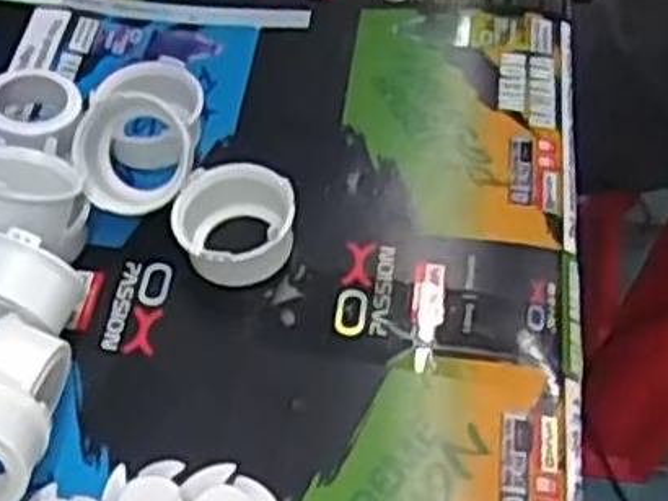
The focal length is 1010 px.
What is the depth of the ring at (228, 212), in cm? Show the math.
Edge pixels: (169, 225), (294, 225)
Actual size ≈ 5.6 cm
Size in pixels = 294 - 169 = 125 px
Distance from the camera = focal length · actual size / size in pixels = 1010 · 5.6 / 125 = 45.2 cm
